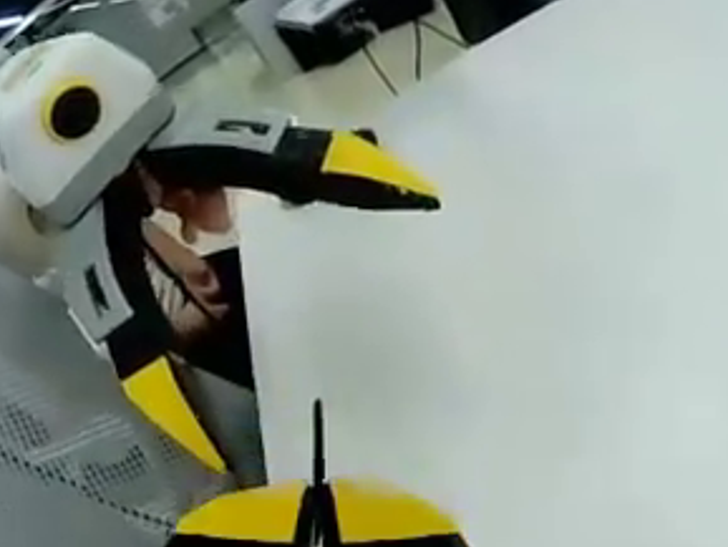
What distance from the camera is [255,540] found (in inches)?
3.11

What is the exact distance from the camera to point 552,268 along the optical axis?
10.25 inches

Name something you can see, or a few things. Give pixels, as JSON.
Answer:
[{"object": "ring", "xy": [318, 444]}]

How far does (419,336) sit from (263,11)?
12.931 ft

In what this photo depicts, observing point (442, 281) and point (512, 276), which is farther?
point (442, 281)

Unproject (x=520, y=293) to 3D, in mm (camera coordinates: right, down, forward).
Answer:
(78, 11, 259)

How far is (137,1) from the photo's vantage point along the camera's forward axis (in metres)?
4.31

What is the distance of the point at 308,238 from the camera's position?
0.41 m

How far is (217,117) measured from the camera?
221 mm

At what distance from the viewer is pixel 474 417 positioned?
22.1 centimetres

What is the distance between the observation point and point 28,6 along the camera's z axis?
163.90 inches

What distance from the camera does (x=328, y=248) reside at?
15.05 inches

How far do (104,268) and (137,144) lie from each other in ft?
0.18

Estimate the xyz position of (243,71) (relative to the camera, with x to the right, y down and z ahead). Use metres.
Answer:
(-1.041, -1.769, 4.360)

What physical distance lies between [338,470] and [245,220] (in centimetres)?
30.9

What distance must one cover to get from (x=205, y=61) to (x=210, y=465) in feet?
16.60

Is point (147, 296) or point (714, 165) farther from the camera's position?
point (714, 165)

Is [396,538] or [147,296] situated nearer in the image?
[396,538]
